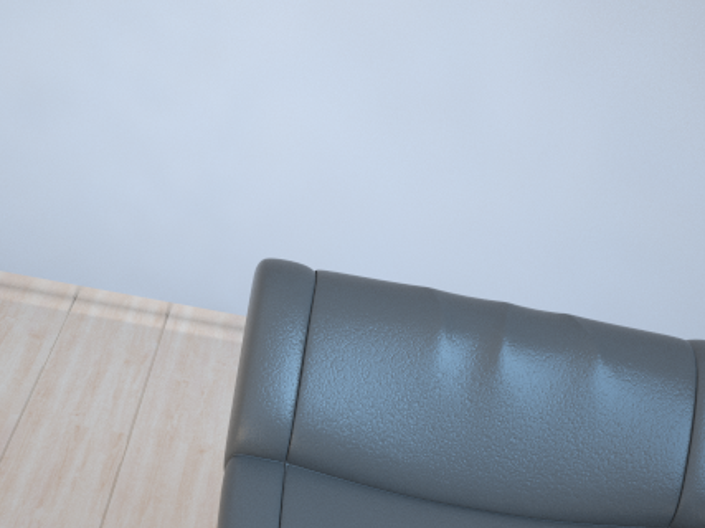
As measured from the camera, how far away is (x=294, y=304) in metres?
2.05

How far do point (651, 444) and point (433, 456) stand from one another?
12.3 inches

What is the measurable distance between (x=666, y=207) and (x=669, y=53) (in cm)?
42

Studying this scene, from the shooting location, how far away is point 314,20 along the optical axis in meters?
3.69

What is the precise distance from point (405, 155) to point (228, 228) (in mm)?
510

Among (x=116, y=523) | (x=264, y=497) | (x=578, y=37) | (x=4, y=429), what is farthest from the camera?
(x=578, y=37)

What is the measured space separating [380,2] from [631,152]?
77 cm

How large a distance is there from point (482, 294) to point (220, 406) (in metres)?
0.81

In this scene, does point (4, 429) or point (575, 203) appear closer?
point (4, 429)

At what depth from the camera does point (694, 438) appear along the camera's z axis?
81.3 inches

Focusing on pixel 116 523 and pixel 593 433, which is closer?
pixel 593 433

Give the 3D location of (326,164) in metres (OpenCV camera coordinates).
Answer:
(-0.07, -0.26, 3.84)

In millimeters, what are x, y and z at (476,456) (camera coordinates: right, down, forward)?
(175, 272, 2061)

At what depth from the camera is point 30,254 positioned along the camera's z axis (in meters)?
3.96

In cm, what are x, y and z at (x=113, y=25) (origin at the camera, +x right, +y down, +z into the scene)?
(-59, -59, 371)

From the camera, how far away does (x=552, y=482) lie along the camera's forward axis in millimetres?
2066

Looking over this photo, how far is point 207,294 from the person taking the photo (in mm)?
3996

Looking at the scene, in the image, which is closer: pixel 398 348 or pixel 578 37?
pixel 398 348

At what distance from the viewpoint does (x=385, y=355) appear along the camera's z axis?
2.06 m

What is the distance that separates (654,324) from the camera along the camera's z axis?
13.1ft

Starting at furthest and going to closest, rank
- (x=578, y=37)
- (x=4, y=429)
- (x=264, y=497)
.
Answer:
1. (x=578, y=37)
2. (x=4, y=429)
3. (x=264, y=497)

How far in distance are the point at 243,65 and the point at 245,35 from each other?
0.08 metres

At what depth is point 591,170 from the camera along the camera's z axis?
3.83 meters
